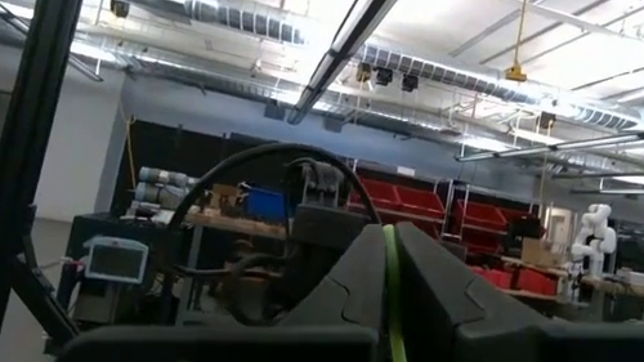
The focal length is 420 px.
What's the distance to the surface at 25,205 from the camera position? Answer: 0.50 m
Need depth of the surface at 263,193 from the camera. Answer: 2.99 m
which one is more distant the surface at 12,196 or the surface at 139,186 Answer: the surface at 139,186
